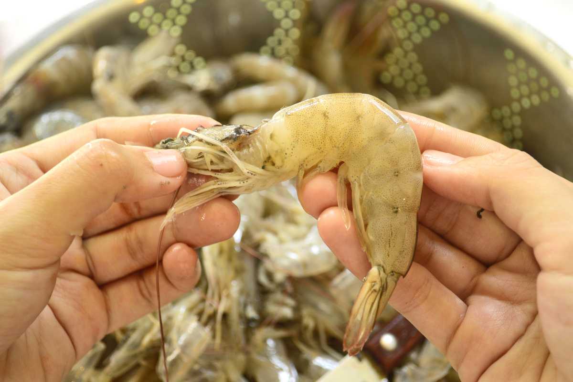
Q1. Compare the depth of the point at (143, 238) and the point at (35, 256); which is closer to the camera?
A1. The point at (35, 256).

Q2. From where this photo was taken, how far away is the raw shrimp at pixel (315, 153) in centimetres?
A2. 25.4 centimetres.

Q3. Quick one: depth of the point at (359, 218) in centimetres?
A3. 25.0 centimetres.

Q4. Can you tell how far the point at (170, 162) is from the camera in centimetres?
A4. 24.5 centimetres.

